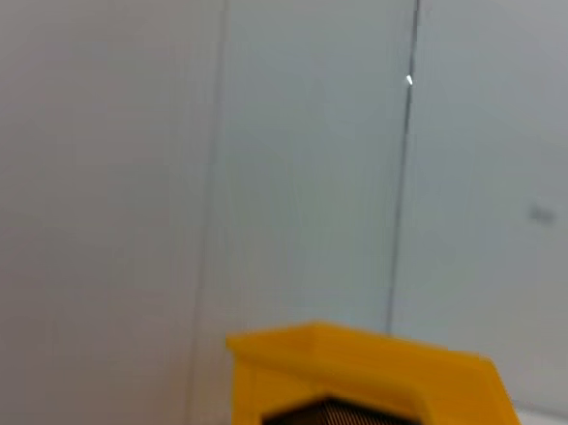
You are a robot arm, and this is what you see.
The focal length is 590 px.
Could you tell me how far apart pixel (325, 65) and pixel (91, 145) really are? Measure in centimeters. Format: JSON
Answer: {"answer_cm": 33.6}
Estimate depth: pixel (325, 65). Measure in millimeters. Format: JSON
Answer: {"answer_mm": 697}
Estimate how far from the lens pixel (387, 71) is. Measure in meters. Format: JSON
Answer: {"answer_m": 0.816}
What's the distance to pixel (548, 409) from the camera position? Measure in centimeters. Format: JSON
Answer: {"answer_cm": 74.1}
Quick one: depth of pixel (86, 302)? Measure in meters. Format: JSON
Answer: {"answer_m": 0.458}
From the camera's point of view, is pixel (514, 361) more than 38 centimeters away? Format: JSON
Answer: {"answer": true}
